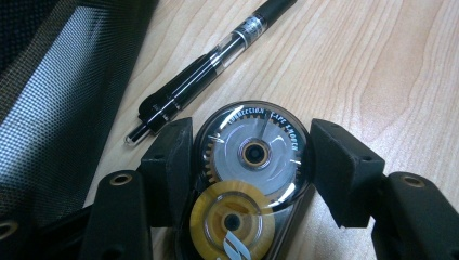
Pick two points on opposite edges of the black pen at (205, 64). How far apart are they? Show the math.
Actual span ≈ 1.3 cm
Endpoints: (198, 57), (216, 76)
Span in pixels = √((216 - 198)² + (76 - 57)²) = 26 px
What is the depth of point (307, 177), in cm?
8.6
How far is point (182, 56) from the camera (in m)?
0.13
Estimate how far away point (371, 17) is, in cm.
14.4
